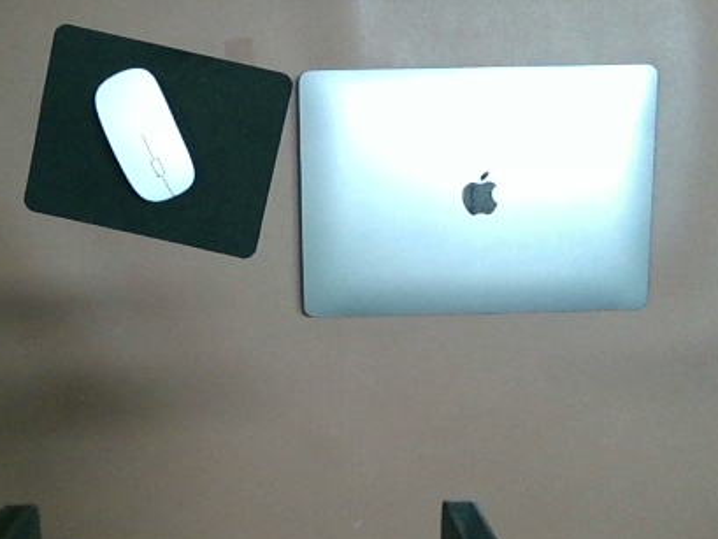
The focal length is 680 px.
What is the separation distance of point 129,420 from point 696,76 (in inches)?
22.91

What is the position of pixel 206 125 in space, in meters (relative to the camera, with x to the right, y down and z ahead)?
(-0.132, -0.124, 0.573)

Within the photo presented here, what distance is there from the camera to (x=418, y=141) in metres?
0.585

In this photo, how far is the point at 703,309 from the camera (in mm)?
641

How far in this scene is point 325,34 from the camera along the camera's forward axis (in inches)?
22.52

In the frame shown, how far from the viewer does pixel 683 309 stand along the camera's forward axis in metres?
0.639

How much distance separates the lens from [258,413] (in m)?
0.616

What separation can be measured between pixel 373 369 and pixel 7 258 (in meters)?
0.341

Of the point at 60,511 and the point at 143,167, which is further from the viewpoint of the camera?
the point at 60,511

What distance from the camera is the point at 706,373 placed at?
65.0 centimetres

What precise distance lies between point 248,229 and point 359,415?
0.197 meters

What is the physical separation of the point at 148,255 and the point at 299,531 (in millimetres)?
293

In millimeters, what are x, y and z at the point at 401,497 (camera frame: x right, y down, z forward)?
(38, 212, 641)

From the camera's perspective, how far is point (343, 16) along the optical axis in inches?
22.50

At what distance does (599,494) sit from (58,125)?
1.944 feet

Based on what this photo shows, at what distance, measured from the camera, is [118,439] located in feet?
1.995

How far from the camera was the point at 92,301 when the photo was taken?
587 mm

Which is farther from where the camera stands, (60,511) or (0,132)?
(60,511)

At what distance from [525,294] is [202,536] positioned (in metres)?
0.372

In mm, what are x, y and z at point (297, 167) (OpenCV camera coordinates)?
(-54, -88, 586)
